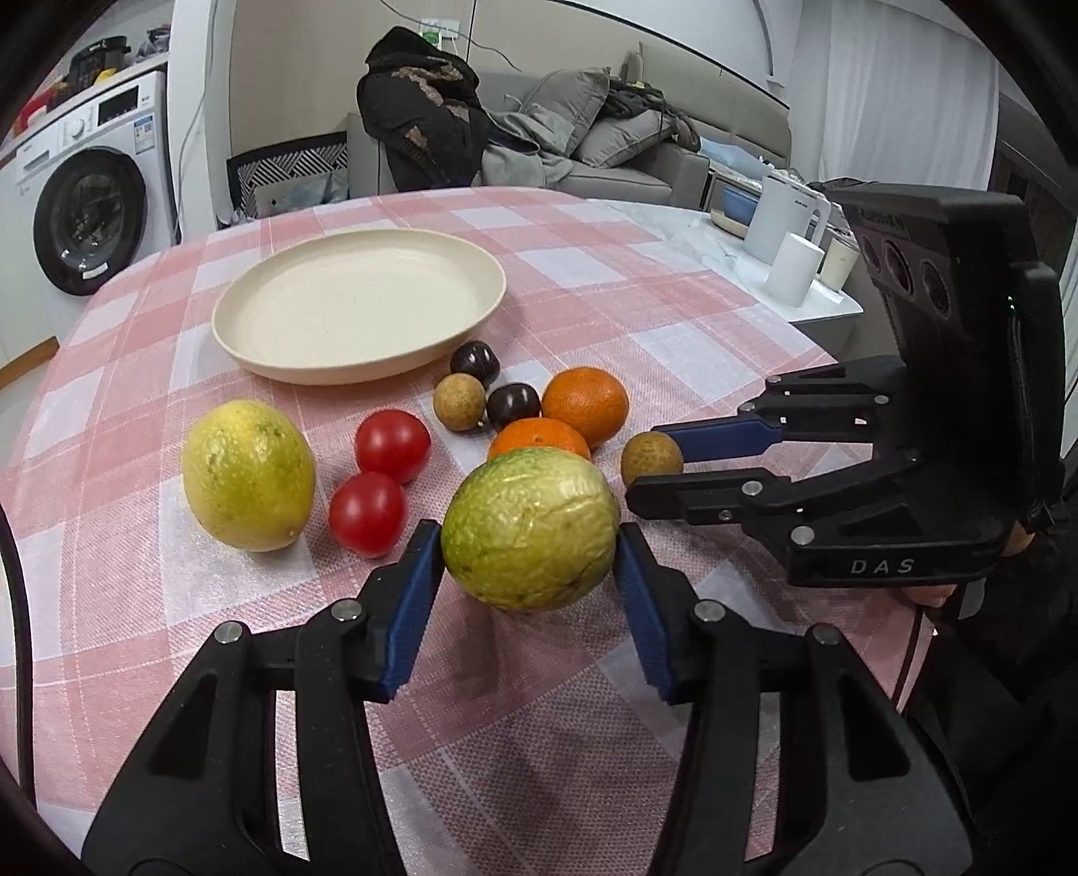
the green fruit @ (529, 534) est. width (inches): 1.9
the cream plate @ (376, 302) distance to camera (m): 0.312
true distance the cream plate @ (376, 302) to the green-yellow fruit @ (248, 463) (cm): 21.7
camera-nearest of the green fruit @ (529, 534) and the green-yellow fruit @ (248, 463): green fruit
